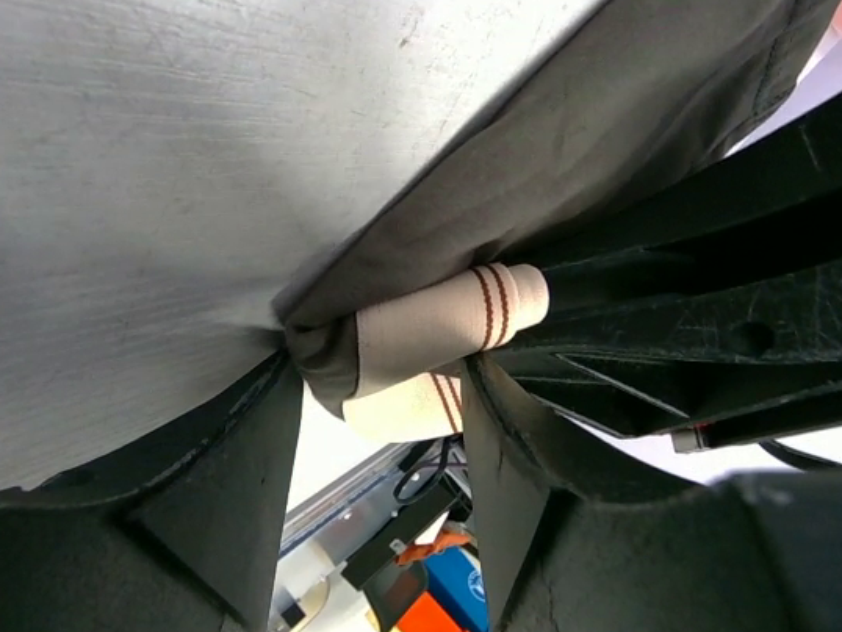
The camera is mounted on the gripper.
Input: Would a move to the left bring the gripper in line with the dark cloth at pixel (698, 49)?
(A) No
(B) Yes
Output: (A) No
Input: How much does the wrist need to advance for the fingertips to be even with the dark cloth at pixel (698, 49)?
(A) 34.7 centimeters
(B) 5.5 centimeters
(C) 10.1 centimeters
(D) 18.7 centimeters
Output: (B) 5.5 centimeters
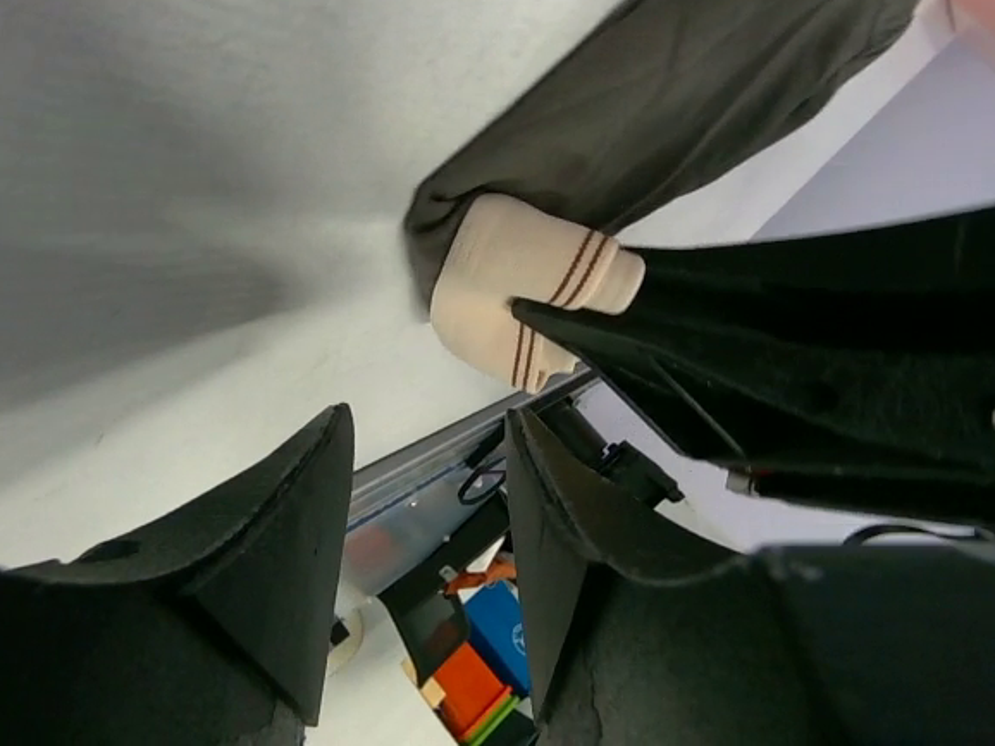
Input: Would a move to the left bring the gripper in line with the dark cloth at pixel (742, 40)?
(A) Yes
(B) No
Output: (B) No
Input: How much does the wrist need to advance for the fingertips to be even with the dark cloth at pixel (742, 40)?
(A) 10.1 centimeters
(B) 20.9 centimeters
Output: (A) 10.1 centimeters
